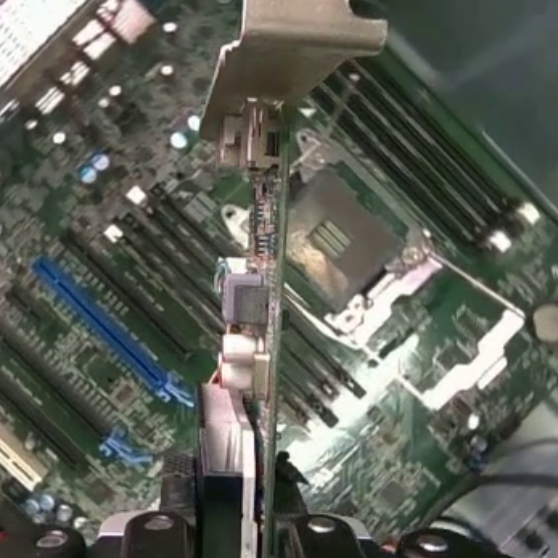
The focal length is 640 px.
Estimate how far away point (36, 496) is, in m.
0.333
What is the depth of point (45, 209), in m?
0.331
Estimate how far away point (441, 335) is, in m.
0.334
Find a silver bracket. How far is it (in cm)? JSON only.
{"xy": [304, 0], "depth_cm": 9.7}
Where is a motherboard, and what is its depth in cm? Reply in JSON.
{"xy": [87, 208], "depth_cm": 33.1}
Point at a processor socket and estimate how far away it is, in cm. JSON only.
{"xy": [351, 232], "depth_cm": 33.0}
